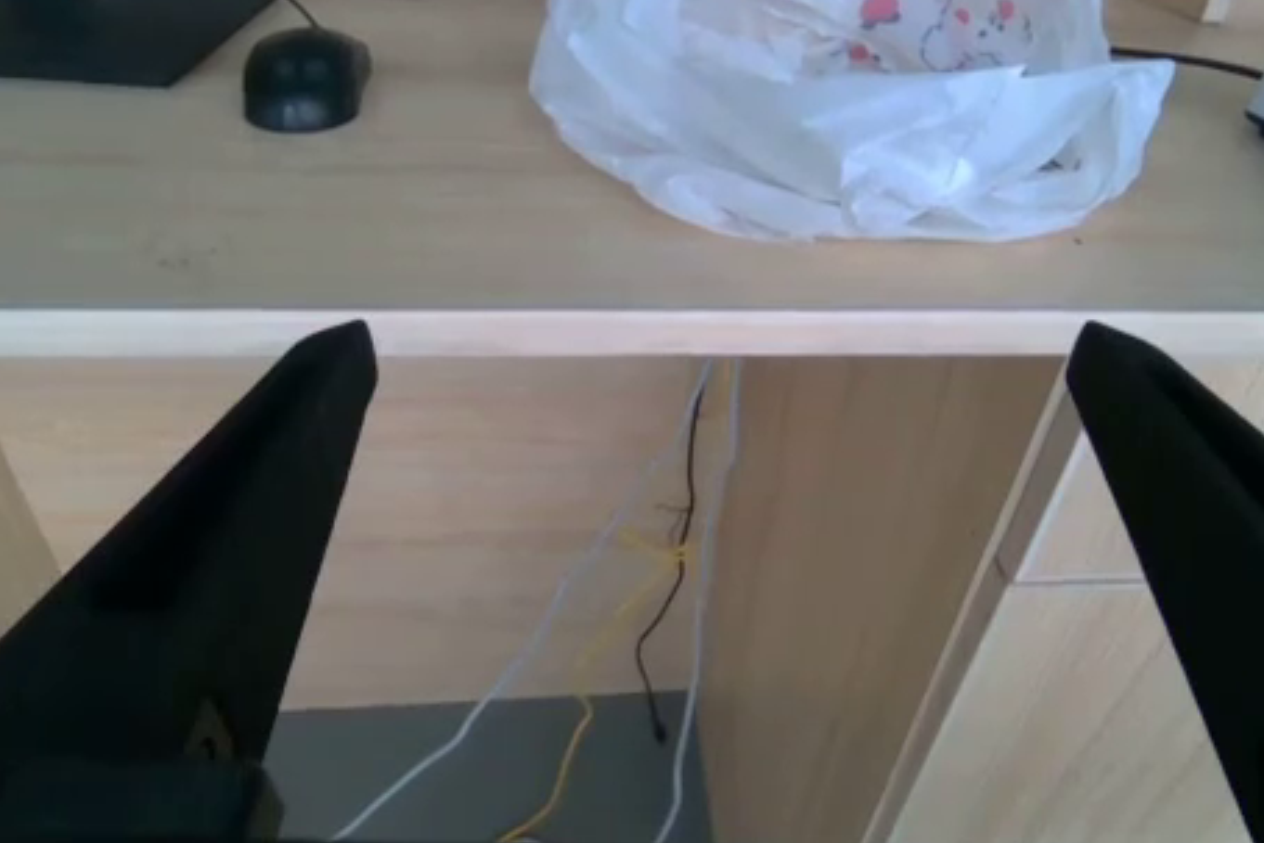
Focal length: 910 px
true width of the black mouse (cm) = 5.3
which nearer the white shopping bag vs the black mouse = black mouse
